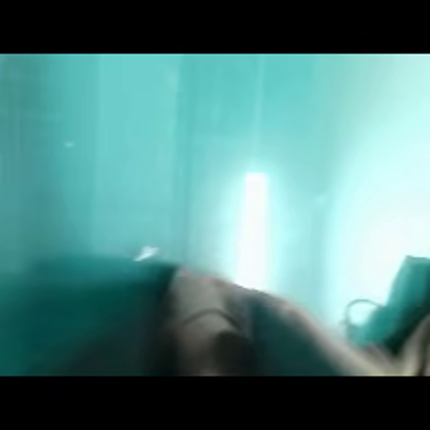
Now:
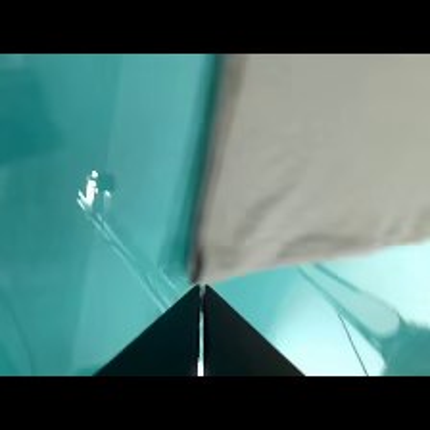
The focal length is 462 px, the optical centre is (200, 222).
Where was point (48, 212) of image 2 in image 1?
out of view
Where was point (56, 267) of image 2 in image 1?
out of view
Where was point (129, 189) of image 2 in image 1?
out of view
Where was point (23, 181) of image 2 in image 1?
out of view
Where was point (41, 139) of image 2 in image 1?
out of view
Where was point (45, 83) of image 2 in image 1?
out of view
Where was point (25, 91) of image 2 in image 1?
out of view
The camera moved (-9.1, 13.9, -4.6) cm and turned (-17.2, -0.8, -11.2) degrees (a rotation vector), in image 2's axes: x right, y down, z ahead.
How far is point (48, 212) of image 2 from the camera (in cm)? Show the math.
In image 1: out of view, so can't triangulate
Estimated depth ~ 22.1 cm
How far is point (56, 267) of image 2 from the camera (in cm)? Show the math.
In image 1: out of view, so can't triangulate
Estimated depth ~ 23.8 cm
